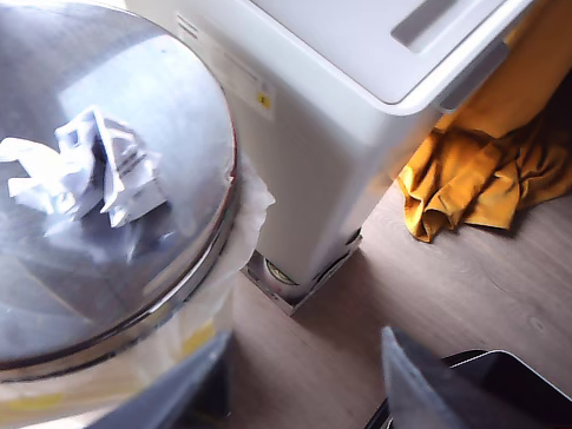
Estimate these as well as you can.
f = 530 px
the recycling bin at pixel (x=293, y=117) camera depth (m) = 0.47
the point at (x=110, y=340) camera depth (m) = 0.32
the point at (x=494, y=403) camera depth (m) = 0.09
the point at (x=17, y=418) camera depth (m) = 0.34
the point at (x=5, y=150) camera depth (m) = 0.31
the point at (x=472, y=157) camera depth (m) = 1.16
